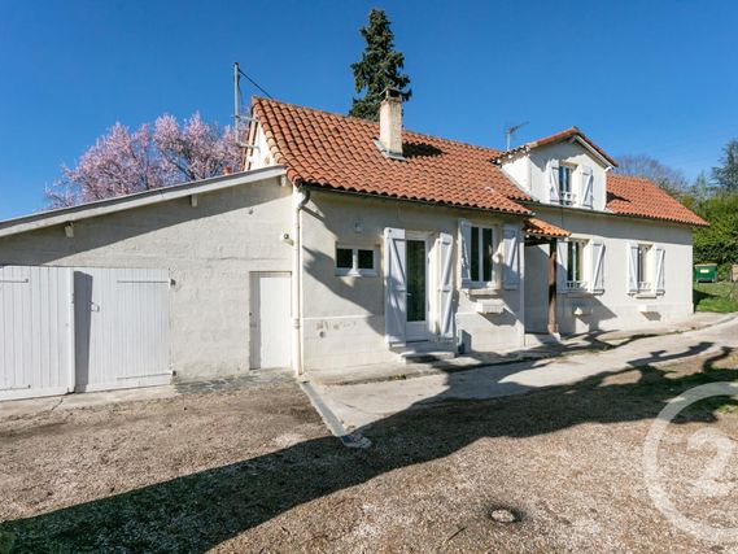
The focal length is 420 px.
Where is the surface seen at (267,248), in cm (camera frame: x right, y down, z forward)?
(-201, -57, 839)

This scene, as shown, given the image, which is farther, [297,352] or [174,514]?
[297,352]

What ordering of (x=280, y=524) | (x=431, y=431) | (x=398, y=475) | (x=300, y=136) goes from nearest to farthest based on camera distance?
(x=280, y=524) → (x=398, y=475) → (x=431, y=431) → (x=300, y=136)

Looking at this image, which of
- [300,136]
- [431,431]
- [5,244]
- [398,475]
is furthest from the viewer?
[300,136]

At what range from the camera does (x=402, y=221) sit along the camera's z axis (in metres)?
9.12

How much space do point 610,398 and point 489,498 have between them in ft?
12.3

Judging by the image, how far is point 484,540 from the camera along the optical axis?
284 centimetres

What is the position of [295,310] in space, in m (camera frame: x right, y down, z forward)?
(-1.44, 0.65, 8.24)

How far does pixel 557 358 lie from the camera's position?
947cm

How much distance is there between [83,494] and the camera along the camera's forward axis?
351 centimetres

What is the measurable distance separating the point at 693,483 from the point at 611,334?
411 inches

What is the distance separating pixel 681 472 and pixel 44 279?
8.57m

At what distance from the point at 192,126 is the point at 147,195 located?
60.0 feet

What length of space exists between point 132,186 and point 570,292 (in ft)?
71.2

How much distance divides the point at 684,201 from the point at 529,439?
36.3 metres

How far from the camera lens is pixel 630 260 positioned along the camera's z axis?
14654mm

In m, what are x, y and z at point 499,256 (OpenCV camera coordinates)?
(3.22, -0.51, 10.46)

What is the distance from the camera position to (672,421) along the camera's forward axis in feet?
16.8

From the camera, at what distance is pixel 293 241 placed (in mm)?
8398

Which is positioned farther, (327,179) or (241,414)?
(327,179)

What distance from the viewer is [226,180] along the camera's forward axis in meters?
7.87

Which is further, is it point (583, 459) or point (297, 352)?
point (297, 352)

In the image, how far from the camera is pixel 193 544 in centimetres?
282
